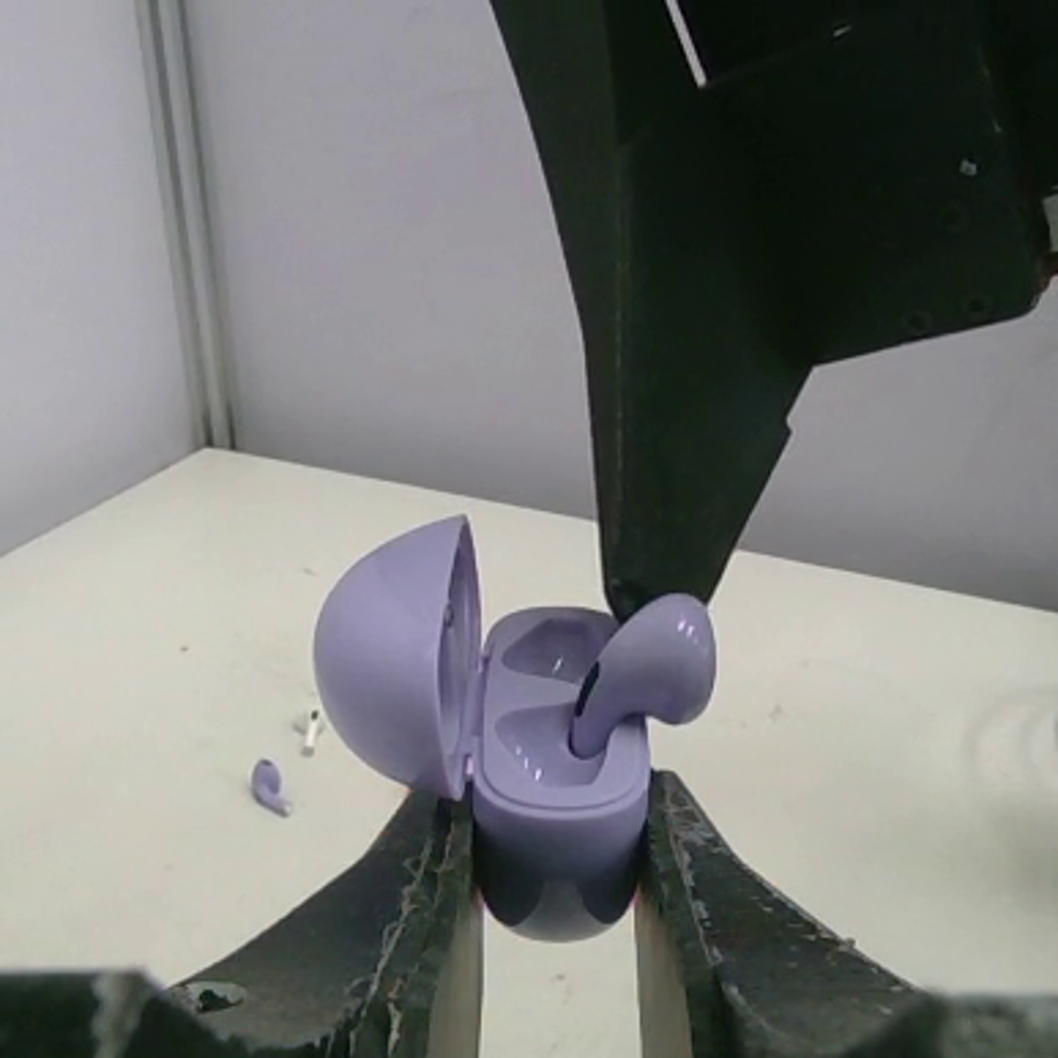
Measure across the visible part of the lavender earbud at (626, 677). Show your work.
Actual size ~ 1.7 cm
Endpoints: (578, 695), (714, 645)
Size in pixels = sqrt((714 - 578)**2 + (695 - 645)**2) = 145 px
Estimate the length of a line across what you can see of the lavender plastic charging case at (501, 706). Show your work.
Actual size ~ 4.6 cm
Endpoints: (370, 555), (632, 856)
Size in pixels = sqrt((632 - 370)**2 + (856 - 555)**2) = 399 px
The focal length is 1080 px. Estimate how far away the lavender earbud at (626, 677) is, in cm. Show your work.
Distance = focal length * actual size / size in pixels = 1080 * 1.7 / 145 = 12.7 cm
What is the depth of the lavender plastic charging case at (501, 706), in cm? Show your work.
Distance = focal length * actual size / size in pixels = 1080 * 4.6 / 399 = 12.5 cm
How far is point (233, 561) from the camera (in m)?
0.747
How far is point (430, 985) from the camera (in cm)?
7.9
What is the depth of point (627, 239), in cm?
14.0
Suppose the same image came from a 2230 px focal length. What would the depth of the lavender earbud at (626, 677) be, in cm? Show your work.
Distance = focal length * actual size / size in pixels = 2230 * 1.7 / 145 = 26.1 cm
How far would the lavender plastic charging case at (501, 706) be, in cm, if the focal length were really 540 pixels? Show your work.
Distance = focal length * actual size / size in pixels = 540 * 4.6 / 399 = 6.2 cm
